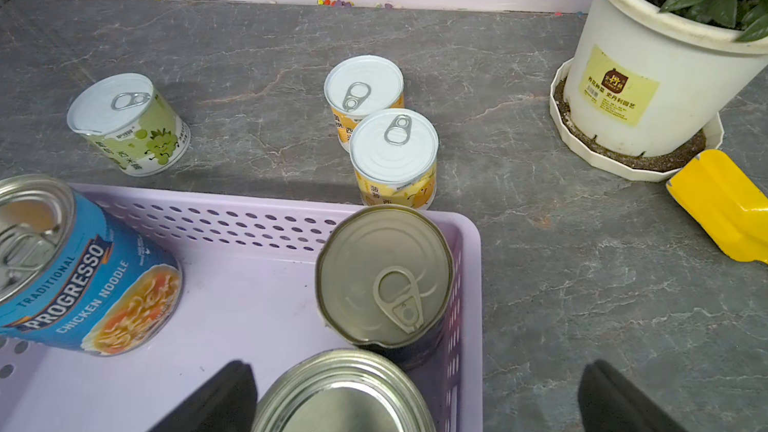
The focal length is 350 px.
From the hand's current position, the yellow can near (x=395, y=140) is to the left.
The Euclidean distance from the gripper fingertips to the blue-labelled can near (x=32, y=266) is 23 cm.
Along where the gripper points, the separation between its tips and the silver-topped can near (x=385, y=273) is 8 cm.
Relative to the gripper, the silver-topped can near (x=385, y=273) is on the left.
Only counting the approach direction, the yellow can near (x=395, y=140) is forward of the fingertip plane by 21 cm.
